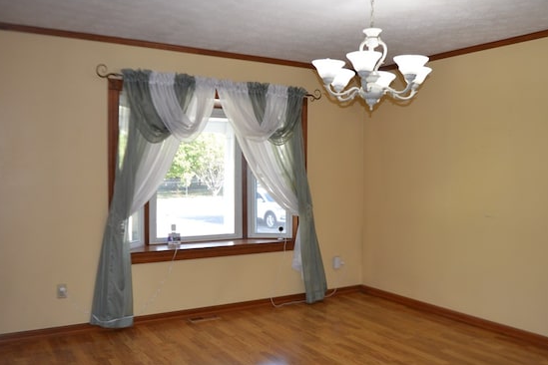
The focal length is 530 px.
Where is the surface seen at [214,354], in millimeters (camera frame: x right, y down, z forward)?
(-459, 1323, 4064)

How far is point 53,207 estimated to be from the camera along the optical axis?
447cm

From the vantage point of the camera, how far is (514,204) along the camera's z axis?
14.7 feet

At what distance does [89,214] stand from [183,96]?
1.34 m

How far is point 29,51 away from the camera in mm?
4378

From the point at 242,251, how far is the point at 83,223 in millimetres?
1544

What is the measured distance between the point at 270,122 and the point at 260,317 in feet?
6.27

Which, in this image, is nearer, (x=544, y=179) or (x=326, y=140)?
(x=544, y=179)

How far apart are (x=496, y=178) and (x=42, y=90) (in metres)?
3.95

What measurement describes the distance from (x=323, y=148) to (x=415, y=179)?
105 cm

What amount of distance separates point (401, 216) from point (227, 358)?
2566 millimetres

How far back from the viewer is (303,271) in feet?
18.0

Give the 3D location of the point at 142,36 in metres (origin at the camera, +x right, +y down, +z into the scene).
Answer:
(-1.13, -1.26, 4.63)

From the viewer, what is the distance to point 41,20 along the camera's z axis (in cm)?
416

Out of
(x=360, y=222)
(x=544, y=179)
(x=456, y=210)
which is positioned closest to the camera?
(x=544, y=179)

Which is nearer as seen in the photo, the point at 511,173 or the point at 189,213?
the point at 511,173

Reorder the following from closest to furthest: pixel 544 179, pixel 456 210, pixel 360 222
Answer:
pixel 544 179 < pixel 456 210 < pixel 360 222

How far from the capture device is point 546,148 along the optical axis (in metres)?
4.26

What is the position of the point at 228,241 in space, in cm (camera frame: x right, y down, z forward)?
(-48, 62, 551)

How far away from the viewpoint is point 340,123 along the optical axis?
5958mm

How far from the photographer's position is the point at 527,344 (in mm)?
4296

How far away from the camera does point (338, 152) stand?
5.95 m

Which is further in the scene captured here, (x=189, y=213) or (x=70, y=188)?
(x=189, y=213)
